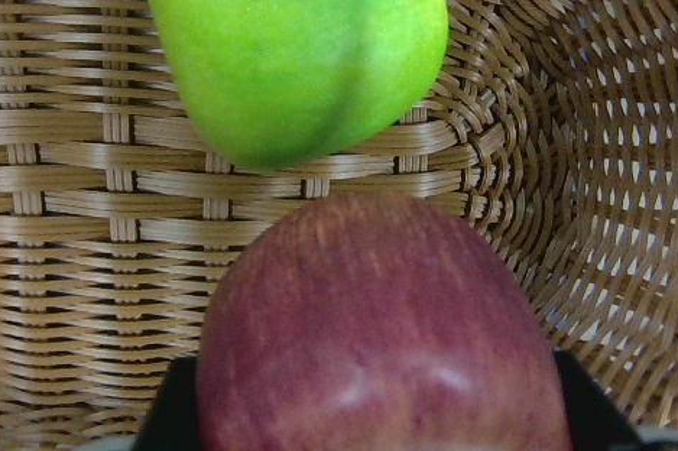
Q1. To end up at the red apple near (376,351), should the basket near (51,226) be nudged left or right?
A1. right

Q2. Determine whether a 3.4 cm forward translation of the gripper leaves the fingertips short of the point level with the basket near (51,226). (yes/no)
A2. yes

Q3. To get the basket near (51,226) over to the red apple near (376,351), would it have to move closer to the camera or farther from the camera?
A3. closer

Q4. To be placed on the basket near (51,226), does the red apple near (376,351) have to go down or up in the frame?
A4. up

